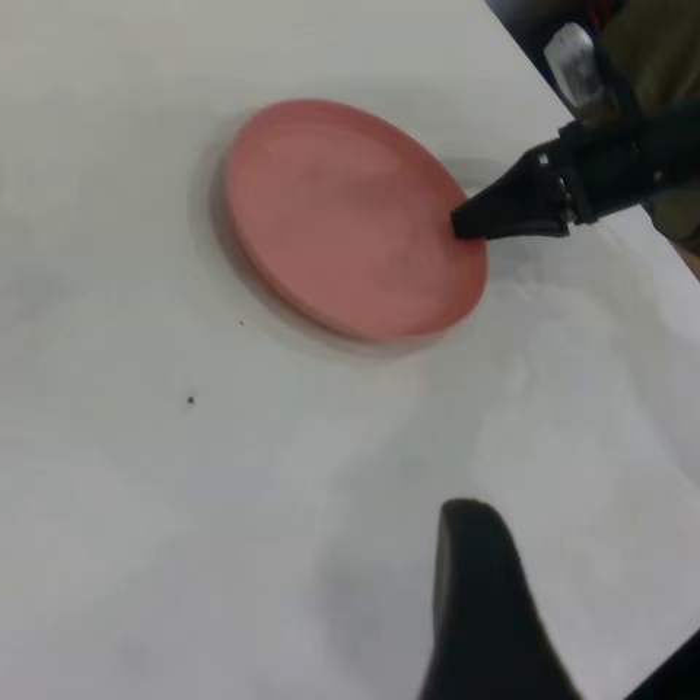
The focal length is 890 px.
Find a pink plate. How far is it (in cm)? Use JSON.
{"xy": [340, 203], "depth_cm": 59.9}
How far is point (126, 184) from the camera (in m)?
0.531
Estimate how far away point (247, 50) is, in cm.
65.7
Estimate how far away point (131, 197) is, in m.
0.526
